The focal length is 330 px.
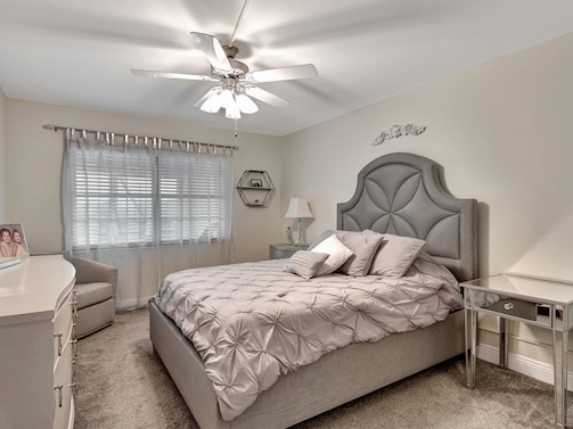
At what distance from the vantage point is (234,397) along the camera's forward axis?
1546mm

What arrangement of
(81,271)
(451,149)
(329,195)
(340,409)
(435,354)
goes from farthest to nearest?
(329,195)
(81,271)
(451,149)
(435,354)
(340,409)

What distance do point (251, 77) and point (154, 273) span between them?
120 inches

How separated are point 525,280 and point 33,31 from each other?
384cm

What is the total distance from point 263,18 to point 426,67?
1.50 metres

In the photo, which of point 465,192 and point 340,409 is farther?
point 465,192

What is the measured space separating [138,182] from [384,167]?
2.98 metres

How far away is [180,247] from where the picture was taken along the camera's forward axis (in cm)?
444

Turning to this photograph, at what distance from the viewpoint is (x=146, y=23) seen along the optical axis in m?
2.13

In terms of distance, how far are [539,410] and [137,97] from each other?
4226 millimetres

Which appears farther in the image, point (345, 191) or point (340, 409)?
point (345, 191)

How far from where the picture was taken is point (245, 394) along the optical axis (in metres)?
1.56

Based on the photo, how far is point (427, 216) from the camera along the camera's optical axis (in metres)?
2.98

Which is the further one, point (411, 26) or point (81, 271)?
point (81, 271)

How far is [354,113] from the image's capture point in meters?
3.94

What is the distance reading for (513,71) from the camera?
2523 millimetres

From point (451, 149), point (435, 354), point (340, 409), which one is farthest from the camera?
point (451, 149)

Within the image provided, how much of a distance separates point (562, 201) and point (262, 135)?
152 inches

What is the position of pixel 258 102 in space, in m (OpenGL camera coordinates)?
(-0.31, 1.23, -3.64)

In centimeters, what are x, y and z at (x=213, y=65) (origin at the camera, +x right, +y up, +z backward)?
(-48, 99, -220)

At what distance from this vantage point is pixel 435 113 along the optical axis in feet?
10.0

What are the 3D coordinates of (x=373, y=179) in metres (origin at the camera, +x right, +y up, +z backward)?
(0.94, 0.38, -3.55)

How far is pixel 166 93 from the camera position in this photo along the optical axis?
3371 mm
